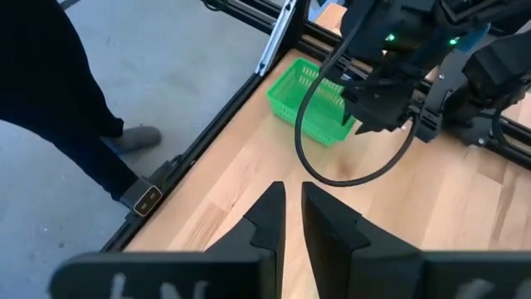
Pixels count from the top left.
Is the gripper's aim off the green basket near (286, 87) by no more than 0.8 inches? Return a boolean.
False
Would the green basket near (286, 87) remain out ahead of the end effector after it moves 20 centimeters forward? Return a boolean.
True
